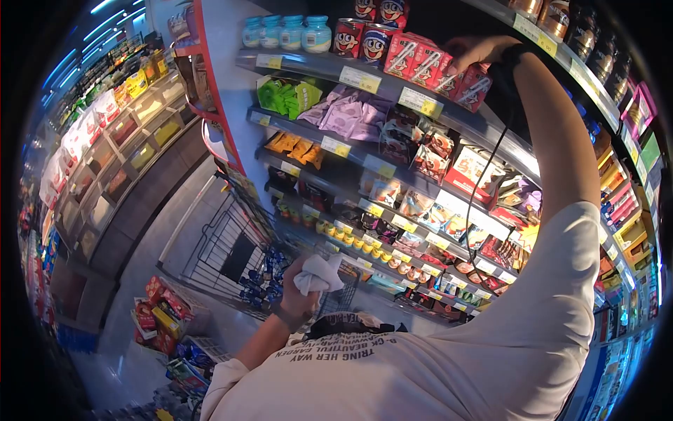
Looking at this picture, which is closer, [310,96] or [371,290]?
[310,96]

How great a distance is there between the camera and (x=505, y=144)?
1.068 feet

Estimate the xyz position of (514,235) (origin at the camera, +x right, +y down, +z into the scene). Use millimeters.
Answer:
(481, 59, 480)

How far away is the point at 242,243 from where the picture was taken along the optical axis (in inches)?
37.98

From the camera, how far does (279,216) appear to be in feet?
3.934

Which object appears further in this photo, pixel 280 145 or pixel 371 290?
pixel 371 290

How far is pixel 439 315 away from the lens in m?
1.279

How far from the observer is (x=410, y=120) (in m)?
0.558

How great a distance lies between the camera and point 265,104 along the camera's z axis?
0.587 m

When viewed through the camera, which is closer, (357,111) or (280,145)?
(357,111)

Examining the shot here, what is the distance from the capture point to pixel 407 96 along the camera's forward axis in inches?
14.06

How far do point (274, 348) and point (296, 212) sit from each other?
2.598 ft

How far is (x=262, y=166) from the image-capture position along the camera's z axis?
858 millimetres

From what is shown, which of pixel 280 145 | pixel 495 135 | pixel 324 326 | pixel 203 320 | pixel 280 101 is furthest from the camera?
pixel 203 320

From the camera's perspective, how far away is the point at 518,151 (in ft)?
1.042

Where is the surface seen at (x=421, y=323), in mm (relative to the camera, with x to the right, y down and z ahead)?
(564, 820, 1421)

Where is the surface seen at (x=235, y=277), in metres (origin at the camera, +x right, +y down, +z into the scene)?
(-0.552, 0.307, 0.930)

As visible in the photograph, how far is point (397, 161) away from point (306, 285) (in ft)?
1.222

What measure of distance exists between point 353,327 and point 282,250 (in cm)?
90.3

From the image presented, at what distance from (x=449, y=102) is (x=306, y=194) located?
670 mm

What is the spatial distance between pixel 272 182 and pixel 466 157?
0.826 meters

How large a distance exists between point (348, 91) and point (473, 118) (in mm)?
367

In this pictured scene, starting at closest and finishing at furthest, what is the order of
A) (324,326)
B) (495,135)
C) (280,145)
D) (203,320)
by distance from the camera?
(495,135) < (324,326) < (280,145) < (203,320)
